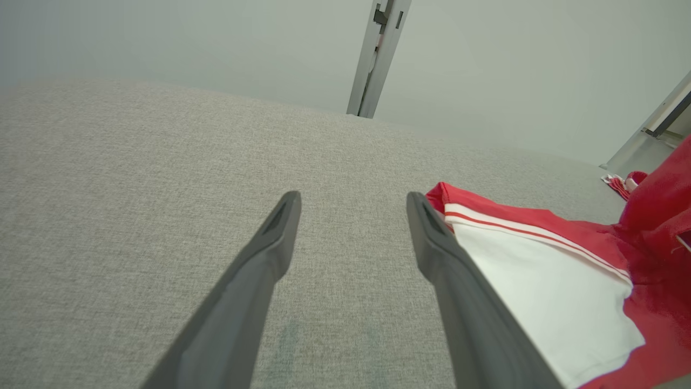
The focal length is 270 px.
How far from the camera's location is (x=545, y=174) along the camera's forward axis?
0.389 meters

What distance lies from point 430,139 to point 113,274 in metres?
0.378

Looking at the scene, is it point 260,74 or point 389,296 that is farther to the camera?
point 260,74

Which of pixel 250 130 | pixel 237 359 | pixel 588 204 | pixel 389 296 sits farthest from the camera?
pixel 588 204

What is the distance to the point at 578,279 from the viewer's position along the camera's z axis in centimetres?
20.4

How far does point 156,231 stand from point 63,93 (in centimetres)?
26.3

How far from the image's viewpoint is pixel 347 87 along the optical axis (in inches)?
26.01

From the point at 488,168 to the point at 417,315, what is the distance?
10.09 inches

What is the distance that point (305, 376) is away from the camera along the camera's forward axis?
137 mm

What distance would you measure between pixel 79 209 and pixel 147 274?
0.254 feet

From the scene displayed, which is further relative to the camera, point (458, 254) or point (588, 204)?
point (588, 204)

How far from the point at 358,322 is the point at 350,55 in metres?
0.595

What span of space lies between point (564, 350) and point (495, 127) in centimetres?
76.0

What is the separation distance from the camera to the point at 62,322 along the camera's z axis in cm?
12.6

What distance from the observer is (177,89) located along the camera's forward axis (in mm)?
348

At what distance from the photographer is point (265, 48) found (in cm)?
58.1

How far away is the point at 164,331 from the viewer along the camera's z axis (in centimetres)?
13.5

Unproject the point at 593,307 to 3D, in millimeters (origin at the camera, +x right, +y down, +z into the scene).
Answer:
(189, 93, 190)

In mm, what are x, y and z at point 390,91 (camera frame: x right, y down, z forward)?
(117, -247, 684)

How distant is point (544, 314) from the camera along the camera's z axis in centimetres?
17.9

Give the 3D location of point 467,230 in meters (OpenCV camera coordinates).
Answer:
(0.098, 0.036, 0.209)

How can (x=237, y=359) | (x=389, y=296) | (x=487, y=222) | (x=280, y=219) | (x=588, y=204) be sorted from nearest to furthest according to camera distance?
(x=237, y=359), (x=280, y=219), (x=389, y=296), (x=487, y=222), (x=588, y=204)

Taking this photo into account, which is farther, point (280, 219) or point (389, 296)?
point (389, 296)
